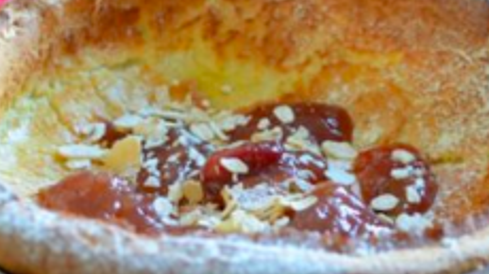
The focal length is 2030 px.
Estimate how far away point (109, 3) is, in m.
0.805
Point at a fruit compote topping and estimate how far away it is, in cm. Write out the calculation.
Pixel: (245, 175)
Opposite edges: (58, 153), (436, 187)
Apparent size = √((436 − 58)² + (187 − 153)²) = 380 px
Actual size ≈ 14.2 cm
Distance = focal length × actual size ÷ apparent size = 2030 × 14.2 ÷ 380 = 75.9 cm
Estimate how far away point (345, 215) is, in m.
0.722
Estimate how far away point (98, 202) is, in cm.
72.0
